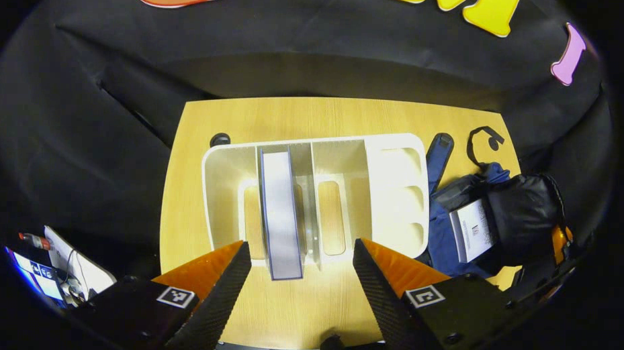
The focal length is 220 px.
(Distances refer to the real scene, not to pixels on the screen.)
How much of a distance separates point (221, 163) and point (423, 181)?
325 millimetres

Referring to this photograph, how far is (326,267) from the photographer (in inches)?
16.32

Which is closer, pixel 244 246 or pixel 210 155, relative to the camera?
pixel 244 246

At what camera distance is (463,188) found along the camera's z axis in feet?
1.397

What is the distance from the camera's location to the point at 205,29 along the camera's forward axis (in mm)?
259

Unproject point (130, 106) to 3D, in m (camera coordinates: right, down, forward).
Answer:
(-0.576, -0.226, 0.457)

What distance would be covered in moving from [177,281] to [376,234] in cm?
26.6

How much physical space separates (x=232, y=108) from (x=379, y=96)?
1.312ft

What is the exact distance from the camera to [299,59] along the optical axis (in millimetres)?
371

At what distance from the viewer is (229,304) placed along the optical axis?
9.6 cm

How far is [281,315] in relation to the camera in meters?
0.371

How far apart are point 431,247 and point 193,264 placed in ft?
1.542

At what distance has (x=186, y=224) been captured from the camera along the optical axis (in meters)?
0.410

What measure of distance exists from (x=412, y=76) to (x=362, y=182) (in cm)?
32.6

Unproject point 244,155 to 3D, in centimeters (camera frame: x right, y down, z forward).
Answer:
(-10.5, -3.4, 31.7)

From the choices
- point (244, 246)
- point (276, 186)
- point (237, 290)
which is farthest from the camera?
point (276, 186)

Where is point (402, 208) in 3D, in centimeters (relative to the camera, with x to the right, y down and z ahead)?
(13.7, 6.1, 30.2)

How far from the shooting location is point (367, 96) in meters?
0.526

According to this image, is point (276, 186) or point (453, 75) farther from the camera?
point (453, 75)

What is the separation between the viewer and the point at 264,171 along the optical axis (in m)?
0.223

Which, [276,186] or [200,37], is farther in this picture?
[200,37]

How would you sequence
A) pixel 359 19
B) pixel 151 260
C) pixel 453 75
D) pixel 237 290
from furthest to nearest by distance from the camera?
pixel 151 260 → pixel 453 75 → pixel 359 19 → pixel 237 290

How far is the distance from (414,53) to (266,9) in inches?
12.06
